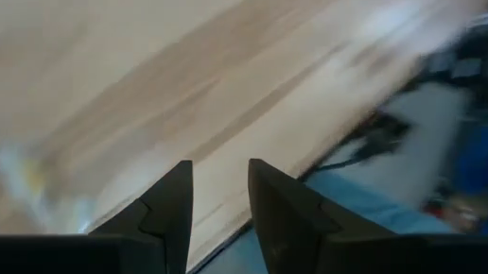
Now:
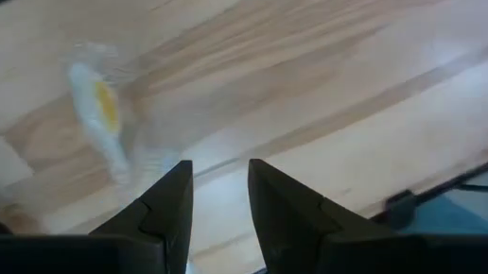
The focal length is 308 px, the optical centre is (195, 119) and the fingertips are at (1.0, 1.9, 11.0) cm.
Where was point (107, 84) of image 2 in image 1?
[31, 158]
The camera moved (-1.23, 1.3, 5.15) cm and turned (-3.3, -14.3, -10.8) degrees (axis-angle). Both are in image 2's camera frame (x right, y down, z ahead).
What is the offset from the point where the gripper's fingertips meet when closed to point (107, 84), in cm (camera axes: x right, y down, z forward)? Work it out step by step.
In image 1: (31, 158)
Lens distortion: small
Corrected for the turn = (31, 158) rotated by (3.3, 14.3, 10.8) degrees = (117, 116)
Disparity in y = 116 - 84 = 32 px
Pixels from centre = 116 - 119 = -3 px
Depth = (focal length * move down - pixels from centre * move ahead) / disparity = (308 * 1.3 - (-3) * 5.15) / 32 = (400.4 - (-15.45)) / 32 = 415.85 / 32 = 13.0 cm
Right of the camera = (x - centre x) * depth / focal length = (107 - 195) * 13.0 / 308 = -3.7 cm
Down from the camera = (y - centre y) * depth / focal length = (84 - 119) * 13.0 / 308 = -1.5 cm
Offset = (right, down, depth) - fingertips = (-3.7, -1.5, 13.0) - (1.0, 1.9, 11.0) = (-4.7, -3.4, 2.0) cm
Between the fingers? no
